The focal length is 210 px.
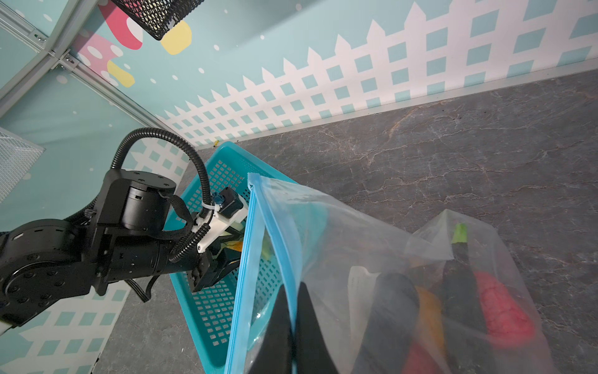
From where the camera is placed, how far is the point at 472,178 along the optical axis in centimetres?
31.4

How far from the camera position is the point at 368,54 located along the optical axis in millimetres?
398

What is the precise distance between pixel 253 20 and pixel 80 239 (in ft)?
1.35

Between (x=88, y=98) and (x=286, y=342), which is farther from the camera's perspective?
(x=88, y=98)

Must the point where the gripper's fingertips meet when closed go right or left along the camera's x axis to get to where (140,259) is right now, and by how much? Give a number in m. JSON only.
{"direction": "left", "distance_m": 0.184}

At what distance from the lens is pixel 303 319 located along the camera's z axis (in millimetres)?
71

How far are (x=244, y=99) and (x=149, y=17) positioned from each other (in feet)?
1.05

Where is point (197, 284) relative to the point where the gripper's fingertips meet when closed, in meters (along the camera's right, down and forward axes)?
(-0.138, 0.093, 0.208)

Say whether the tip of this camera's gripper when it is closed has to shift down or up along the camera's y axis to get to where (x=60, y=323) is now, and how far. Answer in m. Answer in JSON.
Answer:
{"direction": "down", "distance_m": 0.306}

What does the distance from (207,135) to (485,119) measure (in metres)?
0.76

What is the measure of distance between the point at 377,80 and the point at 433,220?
28.3 cm

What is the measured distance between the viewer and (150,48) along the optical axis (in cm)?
50.6

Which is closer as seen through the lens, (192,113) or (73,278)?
(73,278)

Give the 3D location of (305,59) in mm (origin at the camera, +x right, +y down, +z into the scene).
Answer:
(24, -233, 438)

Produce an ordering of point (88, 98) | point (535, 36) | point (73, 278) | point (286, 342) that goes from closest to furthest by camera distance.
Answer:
point (286, 342)
point (73, 278)
point (535, 36)
point (88, 98)

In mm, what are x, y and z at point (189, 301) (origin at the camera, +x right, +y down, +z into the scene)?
(-172, 189, 344)

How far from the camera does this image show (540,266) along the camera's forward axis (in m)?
0.24

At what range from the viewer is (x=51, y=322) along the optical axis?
53.5 centimetres

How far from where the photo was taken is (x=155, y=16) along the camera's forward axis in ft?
0.83

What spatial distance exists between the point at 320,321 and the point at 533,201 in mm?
308

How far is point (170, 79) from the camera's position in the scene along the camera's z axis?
1.884 feet

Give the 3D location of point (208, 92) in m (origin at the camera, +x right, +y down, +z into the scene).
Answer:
(-0.235, -0.225, 0.579)

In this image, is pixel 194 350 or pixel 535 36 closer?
pixel 535 36

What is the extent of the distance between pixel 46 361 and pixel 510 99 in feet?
3.71

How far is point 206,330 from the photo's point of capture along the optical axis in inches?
12.34

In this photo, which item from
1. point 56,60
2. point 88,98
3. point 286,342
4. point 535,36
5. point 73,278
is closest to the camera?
point 286,342

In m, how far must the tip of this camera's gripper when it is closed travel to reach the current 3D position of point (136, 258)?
0.24
